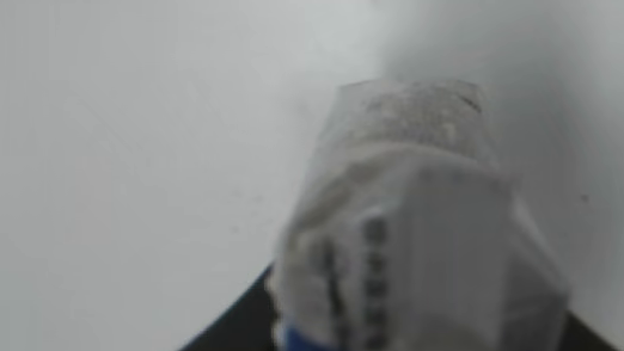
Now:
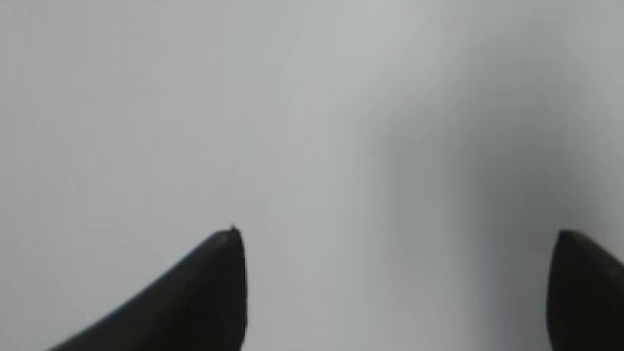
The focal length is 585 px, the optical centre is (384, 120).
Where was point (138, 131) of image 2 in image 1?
out of view
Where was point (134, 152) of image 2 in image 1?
out of view
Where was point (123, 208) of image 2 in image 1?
out of view
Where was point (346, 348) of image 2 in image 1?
out of view
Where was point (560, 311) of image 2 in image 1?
on the gripper
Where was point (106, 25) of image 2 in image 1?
out of view
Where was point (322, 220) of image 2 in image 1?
out of view
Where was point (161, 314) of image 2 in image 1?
on the gripper
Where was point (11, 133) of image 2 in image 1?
out of view
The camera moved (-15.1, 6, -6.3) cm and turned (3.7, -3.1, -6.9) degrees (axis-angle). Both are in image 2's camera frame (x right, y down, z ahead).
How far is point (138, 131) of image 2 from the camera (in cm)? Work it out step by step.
Same point in image 1: out of view, so can't triangulate
Depth by eye: about 34.4 cm
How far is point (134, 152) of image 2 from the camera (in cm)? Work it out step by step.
Same point in image 1: out of view, so can't triangulate
Depth by eye: about 34.6 cm
